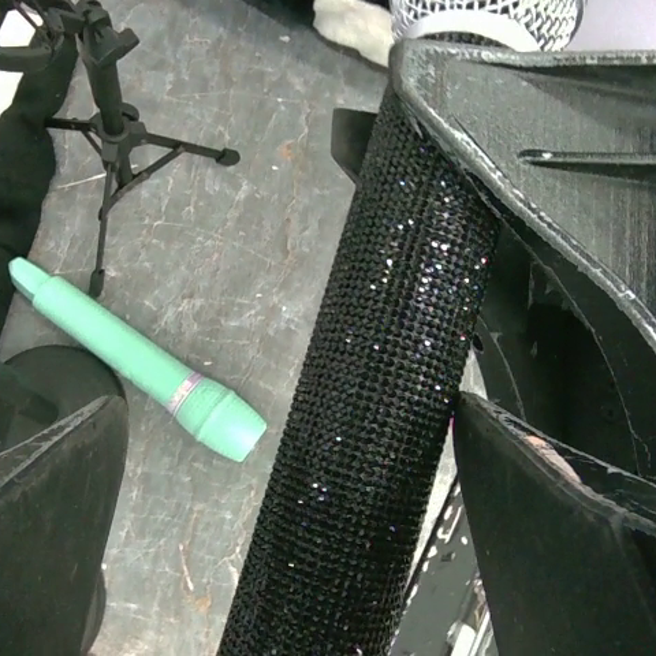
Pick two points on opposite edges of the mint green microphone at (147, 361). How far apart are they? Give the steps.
Actual size ≈ 23.1 cm
Edge pixels: (20, 258), (253, 446)
Apparent size = √((253 - 20)² + (446 - 258)²) = 299 px
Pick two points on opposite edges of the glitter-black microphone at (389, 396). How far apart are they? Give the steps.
Actual size ≈ 3.6 cm
Edge pixels: (302, 371), (450, 414)
Apparent size = √((450 - 302)² + (414 - 371)²) = 154 px
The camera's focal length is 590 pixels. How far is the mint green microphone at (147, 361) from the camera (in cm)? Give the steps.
Depth = focal length · actual size / apparent size = 590 · 23.1 / 299 = 45.6 cm
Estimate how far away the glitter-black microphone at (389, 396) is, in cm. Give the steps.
Depth = focal length · actual size / apparent size = 590 · 3.6 / 154 = 13.8 cm
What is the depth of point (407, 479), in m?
0.13
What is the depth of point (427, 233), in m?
0.13
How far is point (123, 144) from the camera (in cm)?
42.5
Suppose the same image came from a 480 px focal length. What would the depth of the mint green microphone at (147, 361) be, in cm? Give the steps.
Depth = focal length · actual size / apparent size = 480 · 23.1 / 299 = 37.1 cm
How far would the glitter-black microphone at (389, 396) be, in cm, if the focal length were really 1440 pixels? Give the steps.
Depth = focal length · actual size / apparent size = 1440 · 3.6 / 154 = 33.7 cm
